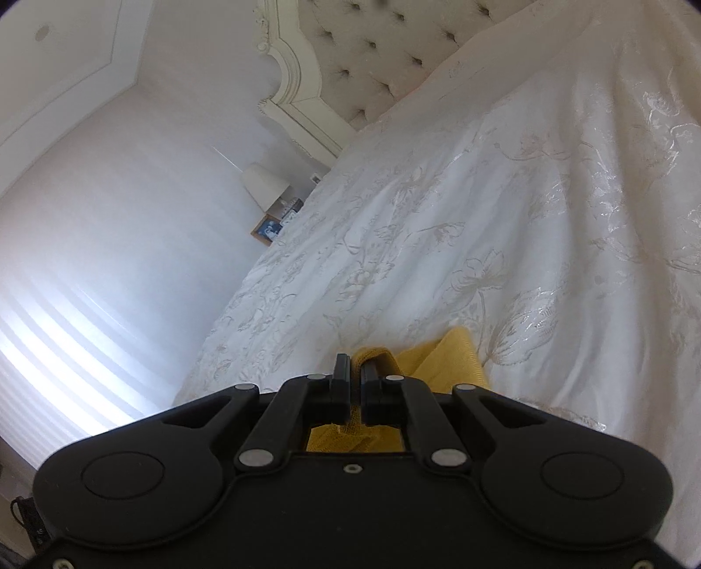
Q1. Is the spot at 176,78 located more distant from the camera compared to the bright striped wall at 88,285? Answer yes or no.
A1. Yes.

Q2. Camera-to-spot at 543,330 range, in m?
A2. 0.18

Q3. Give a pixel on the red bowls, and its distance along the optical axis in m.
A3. Not found.

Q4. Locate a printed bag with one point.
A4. Not in this picture.

